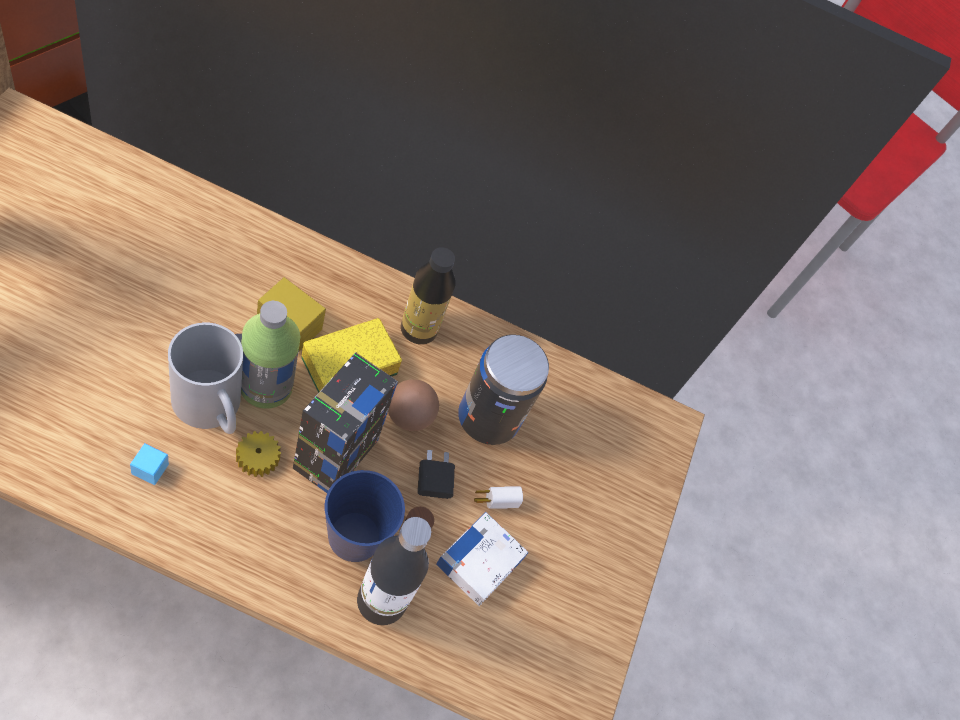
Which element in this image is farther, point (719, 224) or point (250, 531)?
point (719, 224)

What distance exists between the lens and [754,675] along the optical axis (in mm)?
2186

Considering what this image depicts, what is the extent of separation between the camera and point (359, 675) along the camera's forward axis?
1994 mm

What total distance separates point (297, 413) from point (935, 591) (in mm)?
1792

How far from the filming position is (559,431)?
1361 mm

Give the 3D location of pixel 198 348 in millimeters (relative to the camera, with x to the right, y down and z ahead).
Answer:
(-345, -14, 1232)

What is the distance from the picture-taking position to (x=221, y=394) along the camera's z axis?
45.93 inches

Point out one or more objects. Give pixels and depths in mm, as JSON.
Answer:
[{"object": "sponge", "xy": [341, 347], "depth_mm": 1303}, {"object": "bottle", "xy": [395, 573], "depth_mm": 1043}]

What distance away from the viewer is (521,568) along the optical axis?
49.19 inches

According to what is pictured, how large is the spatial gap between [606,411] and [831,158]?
0.439 meters

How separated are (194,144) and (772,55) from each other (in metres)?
0.981

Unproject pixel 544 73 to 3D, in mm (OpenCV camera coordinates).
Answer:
(84, -375, 1315)

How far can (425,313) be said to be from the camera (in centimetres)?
131.3

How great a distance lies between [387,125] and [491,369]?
488 millimetres

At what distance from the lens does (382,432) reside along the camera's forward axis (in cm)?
129.9

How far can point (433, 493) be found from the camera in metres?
1.259

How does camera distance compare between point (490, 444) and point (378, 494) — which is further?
point (490, 444)

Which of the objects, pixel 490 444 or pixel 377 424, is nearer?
pixel 377 424
